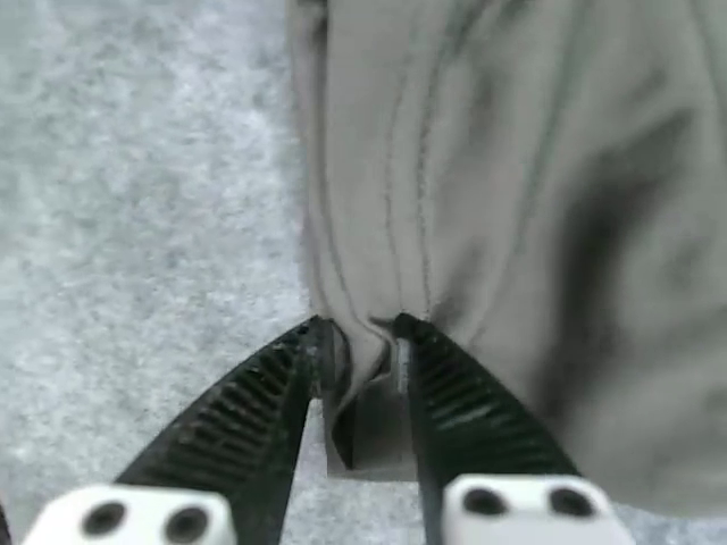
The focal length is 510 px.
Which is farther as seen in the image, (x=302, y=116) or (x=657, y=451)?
(x=657, y=451)

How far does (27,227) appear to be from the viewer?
11.8 centimetres

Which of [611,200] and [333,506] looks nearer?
[611,200]

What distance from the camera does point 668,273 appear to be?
110mm

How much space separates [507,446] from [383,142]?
6.0 cm

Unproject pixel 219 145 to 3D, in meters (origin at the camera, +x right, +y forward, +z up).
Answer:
(-0.028, 0.106, 0.025)

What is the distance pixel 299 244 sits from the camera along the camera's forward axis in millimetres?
116

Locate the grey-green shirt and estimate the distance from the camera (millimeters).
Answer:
[511,170], 103 millimeters

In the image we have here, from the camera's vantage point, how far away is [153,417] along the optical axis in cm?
14.5

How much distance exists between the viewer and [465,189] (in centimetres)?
10.7

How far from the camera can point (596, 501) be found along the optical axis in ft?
0.240

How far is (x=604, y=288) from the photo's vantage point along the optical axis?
11.4 cm

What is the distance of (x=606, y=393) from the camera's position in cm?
12.3

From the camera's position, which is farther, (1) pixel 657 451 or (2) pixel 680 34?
(1) pixel 657 451

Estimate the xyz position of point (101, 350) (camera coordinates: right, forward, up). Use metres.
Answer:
(-0.066, 0.134, -0.022)

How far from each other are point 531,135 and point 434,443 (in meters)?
0.060

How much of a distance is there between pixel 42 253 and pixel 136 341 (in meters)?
0.030
